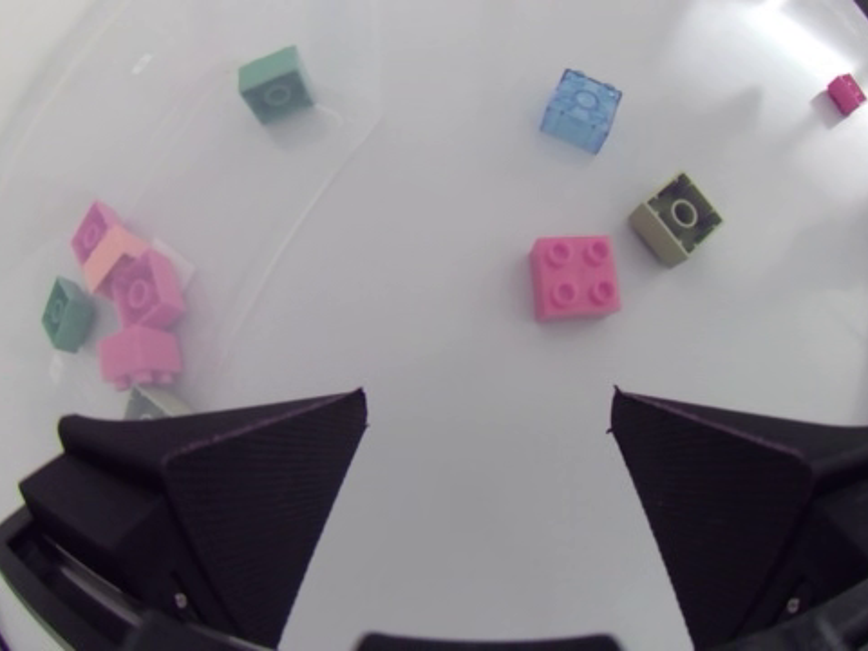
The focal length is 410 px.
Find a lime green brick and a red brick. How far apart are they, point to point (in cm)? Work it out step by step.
Lime green brick: pixel (675, 219), depth ~ 16.4 cm
Red brick: pixel (575, 277), depth ~ 16.0 cm
Difference across the image ~ 5.4 cm
Depth difference = 16.4 - 16.0 = 0.4 cm
Distance = sqrt(difference across the image**2 + depth difference**2) = sqrt(5.4**2 + 0.4**2) = 5.4 cm
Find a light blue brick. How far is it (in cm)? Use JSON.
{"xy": [581, 109], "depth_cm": 17.7}
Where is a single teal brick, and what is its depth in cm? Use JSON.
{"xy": [273, 82], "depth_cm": 16.4}
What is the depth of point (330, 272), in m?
0.173
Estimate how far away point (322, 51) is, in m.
0.199
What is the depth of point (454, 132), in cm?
19.1
